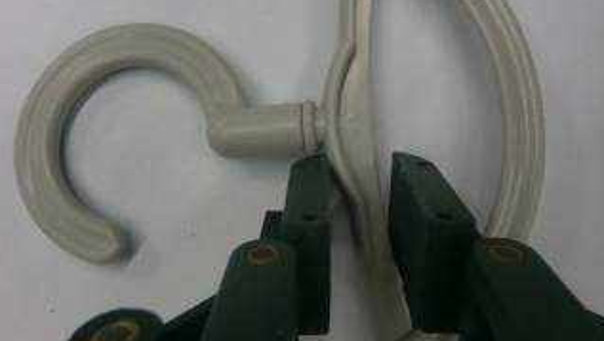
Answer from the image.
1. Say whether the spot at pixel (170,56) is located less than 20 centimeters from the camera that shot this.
yes
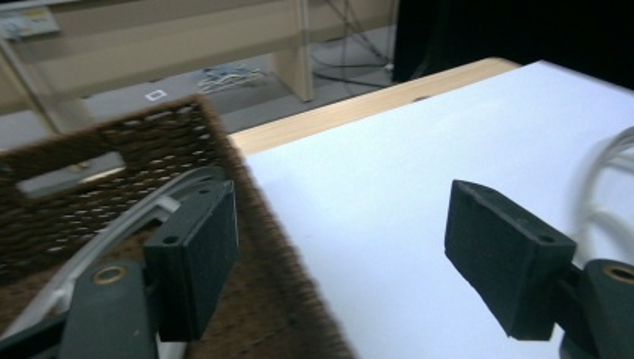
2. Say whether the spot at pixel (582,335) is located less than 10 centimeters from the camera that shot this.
yes
